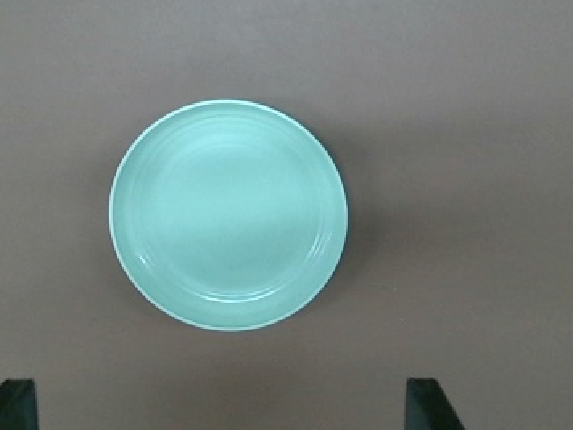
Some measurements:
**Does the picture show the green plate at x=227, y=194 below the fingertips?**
no

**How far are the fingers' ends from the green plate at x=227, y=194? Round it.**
37 centimeters

